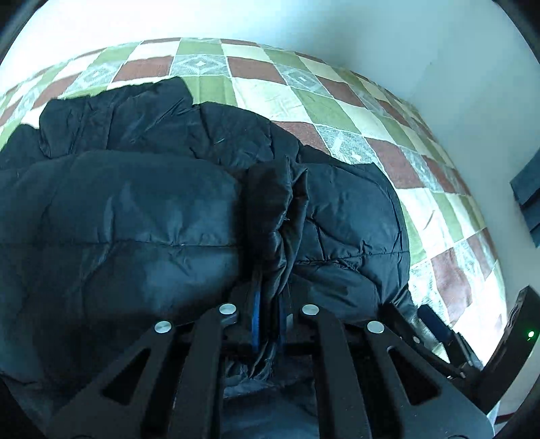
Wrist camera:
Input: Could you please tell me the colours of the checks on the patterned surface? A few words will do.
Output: Green, brown and cream
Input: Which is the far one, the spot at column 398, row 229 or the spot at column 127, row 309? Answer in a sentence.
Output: Of the spot at column 398, row 229 and the spot at column 127, row 309, the more remote from the camera is the spot at column 398, row 229.
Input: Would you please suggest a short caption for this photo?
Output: Robot gripper over a dark garment
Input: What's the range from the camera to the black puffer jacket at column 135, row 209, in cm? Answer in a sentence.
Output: From where the picture was taken, the black puffer jacket at column 135, row 209 is about 10 centimetres away.
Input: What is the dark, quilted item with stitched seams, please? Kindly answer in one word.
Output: Jacket
